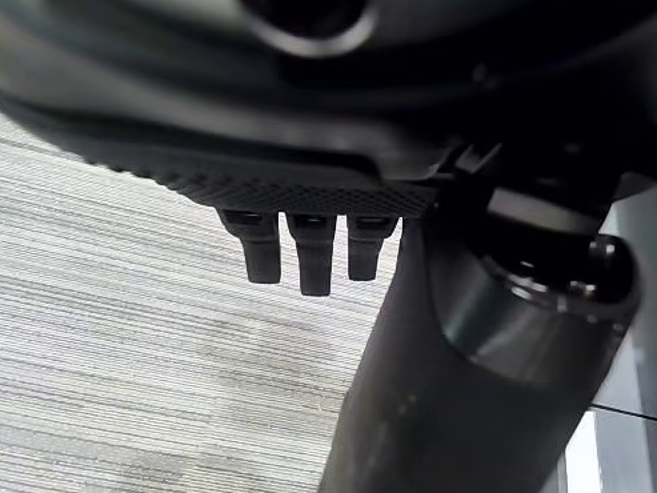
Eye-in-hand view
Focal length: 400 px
pixel (x=28, y=305) range from camera (cm): 58.0
pixel (x=108, y=180) → pixel (x=28, y=305) length (cm): 22.3
nearer to lens (pixel (x=331, y=481) / pixel (x=41, y=220)): pixel (x=331, y=481)
direct distance pixel (x=331, y=481)–pixel (x=196, y=305) (cm): 56.1
pixel (x=76, y=267) ↔ pixel (x=124, y=241) distance (cm): 7.2
